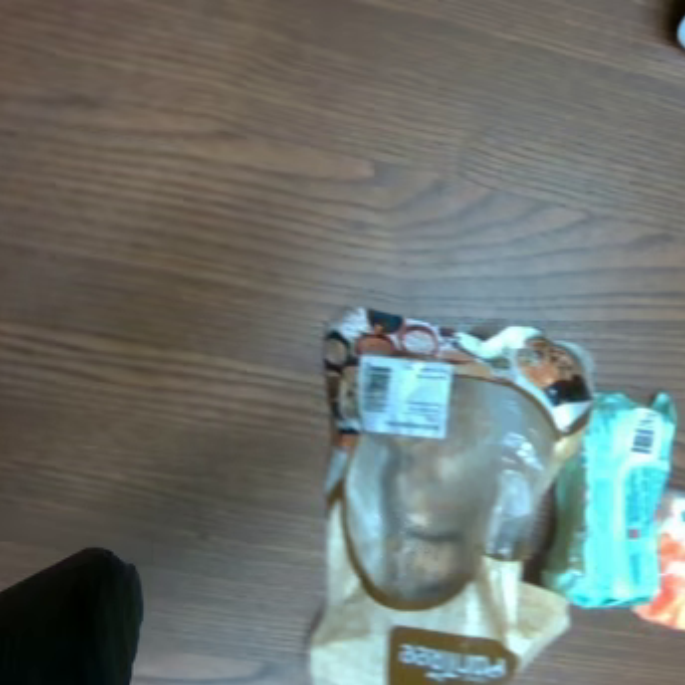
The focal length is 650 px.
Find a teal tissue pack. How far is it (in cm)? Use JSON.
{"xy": [604, 556], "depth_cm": 34.8}
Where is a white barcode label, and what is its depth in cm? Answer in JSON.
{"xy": [405, 387], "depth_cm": 33.2}
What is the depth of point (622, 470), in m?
0.37
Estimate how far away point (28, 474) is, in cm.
33.5
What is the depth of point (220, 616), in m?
0.35
